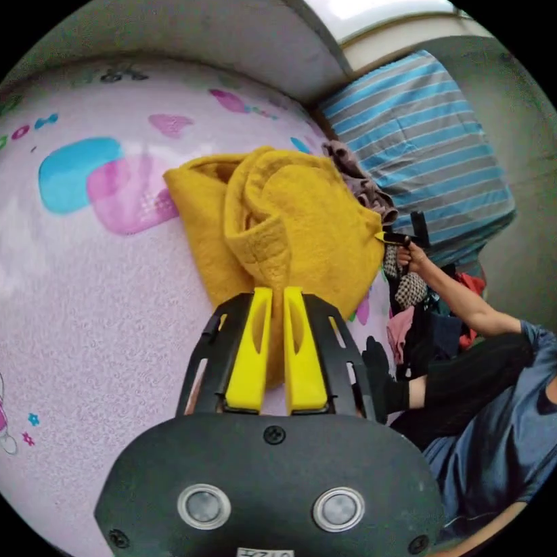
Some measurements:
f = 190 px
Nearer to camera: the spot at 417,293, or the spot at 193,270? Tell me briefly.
Looks like the spot at 193,270.
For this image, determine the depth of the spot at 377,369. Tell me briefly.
Close to 484 mm.
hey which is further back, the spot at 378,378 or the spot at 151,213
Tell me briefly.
The spot at 378,378, it's more distant.
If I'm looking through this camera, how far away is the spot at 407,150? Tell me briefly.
It's roughly 911 mm from the lens.
